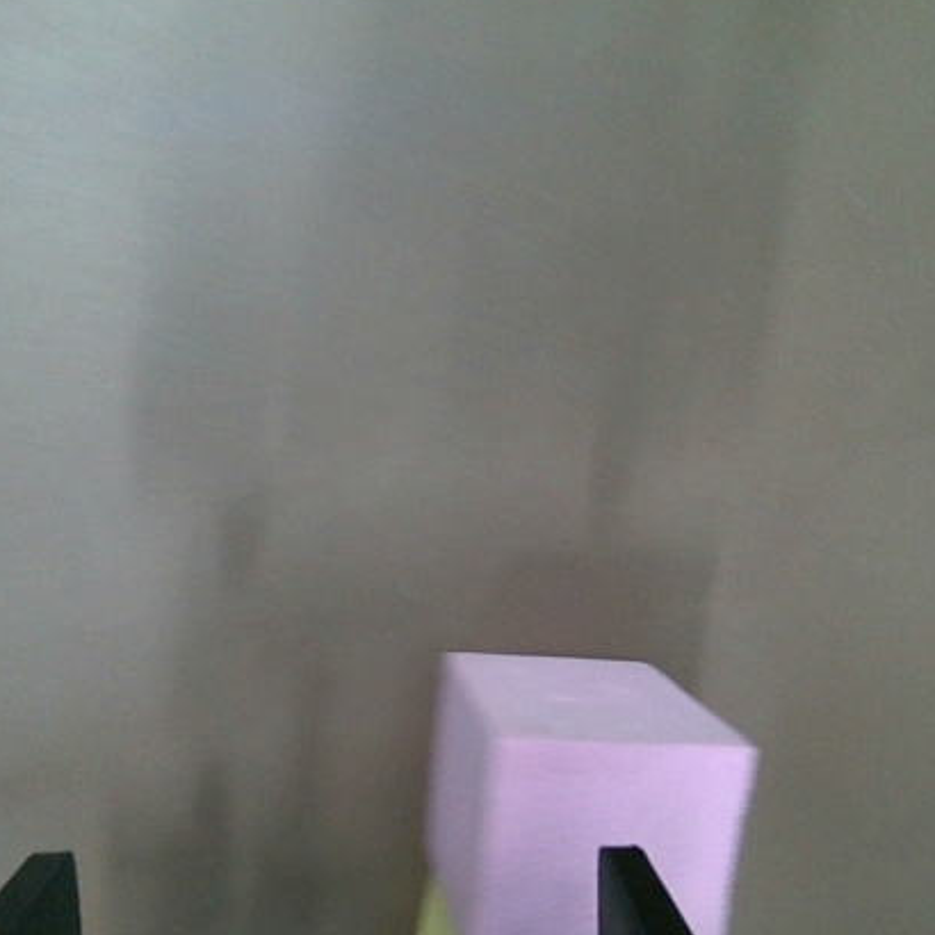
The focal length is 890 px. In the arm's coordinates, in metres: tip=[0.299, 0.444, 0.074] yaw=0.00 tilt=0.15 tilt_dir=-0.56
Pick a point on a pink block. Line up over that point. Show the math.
Pink block: pixel (566, 760)
Spot straight below the gripper: (316, 696)
Offset right in the picture ≈ 0.050 m
Offset up in the picture ≈ 0.007 m, after correcting for the viewing angle (in raw pixels, the point is below the landing spot)
Picture right, in the arm's axes = (cos(yaw), sin(yaw)) = (cos(0.00), sin(0.00)) = (1.000, 0.000)
Picture up, in the arm's axes = (-sin(yaw), cos(yaw)) = (0.000, 1.000)
Move = offset right * picture right + offset up * picture up = 0.050 * (1.000, 0.000) + 0.007 * (0.000, 1.000) = (0.050, 0.007) m
Goal = tip + move = (0.299, 0.444) + (0.050, 0.007) = (0.349, 0.451) m
Distance to move = sqrt(0.050^2 + 0.007^2) = 0.050 m
Lined up before moving (within 0.02 m)? 0.050 >= 0.02, so no
